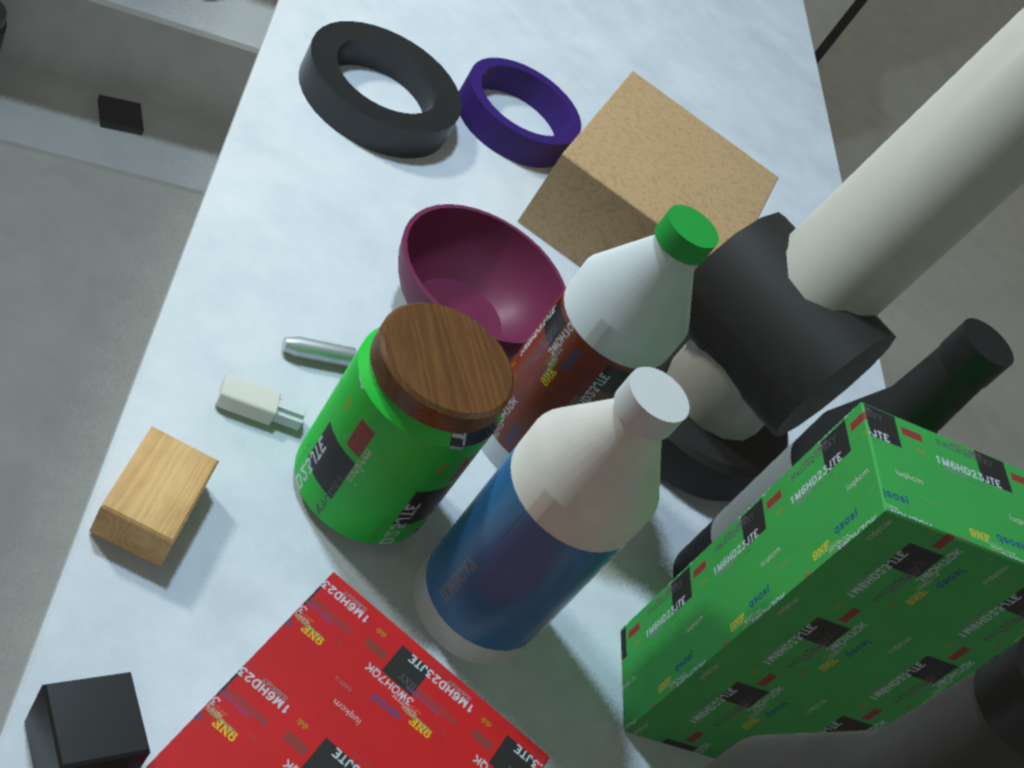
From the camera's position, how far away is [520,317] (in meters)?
0.810

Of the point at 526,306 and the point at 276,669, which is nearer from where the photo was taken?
the point at 276,669

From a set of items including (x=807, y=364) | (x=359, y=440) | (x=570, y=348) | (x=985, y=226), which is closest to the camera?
(x=359, y=440)

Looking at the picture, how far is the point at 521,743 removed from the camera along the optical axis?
59.9cm

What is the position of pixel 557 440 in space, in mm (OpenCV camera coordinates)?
(20, 25, 563)

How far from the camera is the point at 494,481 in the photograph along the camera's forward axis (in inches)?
23.50

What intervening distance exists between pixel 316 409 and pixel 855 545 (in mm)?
302

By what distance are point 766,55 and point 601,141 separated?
0.466m

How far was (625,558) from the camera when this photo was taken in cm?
73.8

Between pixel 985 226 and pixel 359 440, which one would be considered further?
pixel 985 226

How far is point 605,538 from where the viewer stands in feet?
1.859

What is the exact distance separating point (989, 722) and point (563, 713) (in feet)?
1.061

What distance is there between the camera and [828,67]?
3301 millimetres

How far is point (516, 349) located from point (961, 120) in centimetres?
27.5

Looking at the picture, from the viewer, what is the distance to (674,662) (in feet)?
2.084

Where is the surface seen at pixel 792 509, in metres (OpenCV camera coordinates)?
(0.129, 0.058, 0.587)

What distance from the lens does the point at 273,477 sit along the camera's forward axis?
65.4 centimetres
